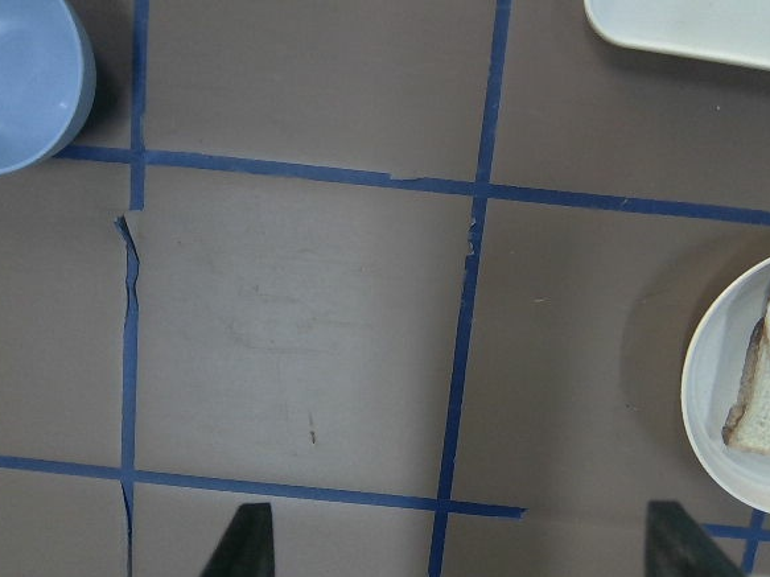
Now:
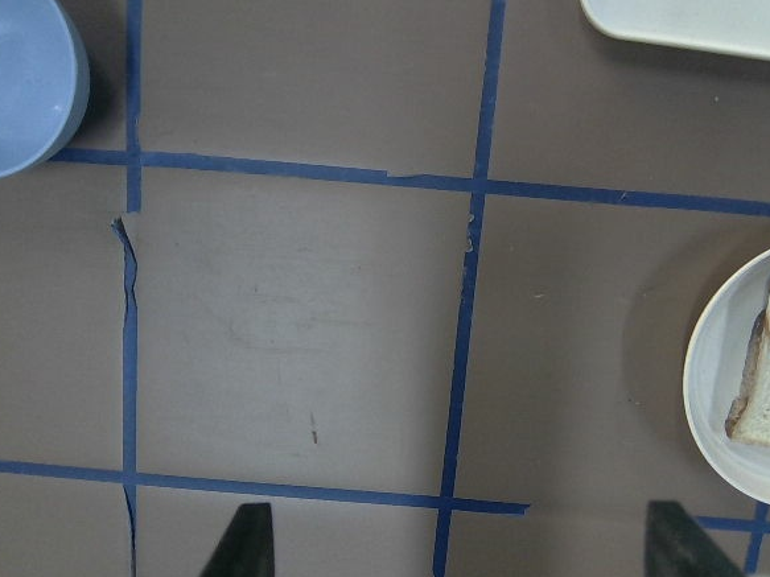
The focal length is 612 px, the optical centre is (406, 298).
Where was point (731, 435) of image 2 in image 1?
[728, 442]
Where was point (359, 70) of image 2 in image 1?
[364, 73]
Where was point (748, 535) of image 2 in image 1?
[743, 542]
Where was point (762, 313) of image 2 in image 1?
[761, 321]
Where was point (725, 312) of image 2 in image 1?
[724, 319]
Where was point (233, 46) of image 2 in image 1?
[238, 47]
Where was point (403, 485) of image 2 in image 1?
[400, 486]
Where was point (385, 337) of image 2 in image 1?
[384, 339]
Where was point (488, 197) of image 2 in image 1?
[489, 201]
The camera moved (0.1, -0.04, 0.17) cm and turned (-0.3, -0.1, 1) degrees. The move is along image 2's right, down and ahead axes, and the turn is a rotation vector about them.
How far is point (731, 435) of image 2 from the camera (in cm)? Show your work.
Same point in image 1: (728, 442)
Lens distortion: small
With the camera's turn undone = (728, 442) rotated by (0.3, 0.1, -1) degrees = (731, 433)
Parallax in y = 433 − 435 = -2 px, too small to triangulate
Depth ≈ 43.6 cm
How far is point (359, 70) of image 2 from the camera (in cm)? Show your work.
Same point in image 1: (364, 73)
Lens distortion: small
With the camera's turn undone = (364, 73) rotated by (0.3, 0.1, -1) degrees = (361, 70)
Parallax in x = 361 − 359 = 2 px, too small to triangulate
Depth ≈ 41.1 cm
